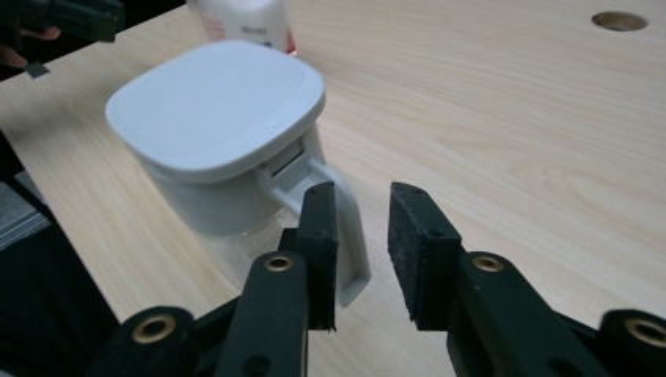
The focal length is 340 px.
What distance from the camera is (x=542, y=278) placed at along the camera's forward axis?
188mm

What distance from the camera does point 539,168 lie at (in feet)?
0.787

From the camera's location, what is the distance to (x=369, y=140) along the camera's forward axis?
0.279 meters

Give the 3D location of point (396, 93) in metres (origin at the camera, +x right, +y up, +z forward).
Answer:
(0.061, 0.090, 0.319)

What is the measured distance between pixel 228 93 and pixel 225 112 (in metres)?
0.013

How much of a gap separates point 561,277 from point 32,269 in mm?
439

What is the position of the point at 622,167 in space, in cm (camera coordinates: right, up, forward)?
(20.0, 1.5, 23.2)

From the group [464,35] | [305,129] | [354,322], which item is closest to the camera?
[305,129]

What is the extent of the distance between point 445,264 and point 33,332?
0.366 meters

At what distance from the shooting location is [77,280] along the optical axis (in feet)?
1.047

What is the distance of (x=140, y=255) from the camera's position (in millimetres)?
230

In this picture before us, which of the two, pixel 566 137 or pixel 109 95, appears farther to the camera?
pixel 109 95

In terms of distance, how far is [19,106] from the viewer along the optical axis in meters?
0.386

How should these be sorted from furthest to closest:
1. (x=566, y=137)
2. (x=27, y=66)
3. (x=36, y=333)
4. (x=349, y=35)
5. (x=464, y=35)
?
(x=27, y=66)
(x=349, y=35)
(x=464, y=35)
(x=36, y=333)
(x=566, y=137)

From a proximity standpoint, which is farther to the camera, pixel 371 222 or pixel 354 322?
pixel 371 222

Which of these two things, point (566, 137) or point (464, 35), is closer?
point (566, 137)

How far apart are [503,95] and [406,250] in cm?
27.1

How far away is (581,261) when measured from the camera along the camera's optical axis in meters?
0.192

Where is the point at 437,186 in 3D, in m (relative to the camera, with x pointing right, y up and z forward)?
(0.074, 0.003, 0.240)

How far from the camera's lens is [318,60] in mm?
378

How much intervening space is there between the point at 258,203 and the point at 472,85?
264 mm

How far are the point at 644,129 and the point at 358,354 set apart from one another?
0.268 m

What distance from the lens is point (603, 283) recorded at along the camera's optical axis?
0.183m
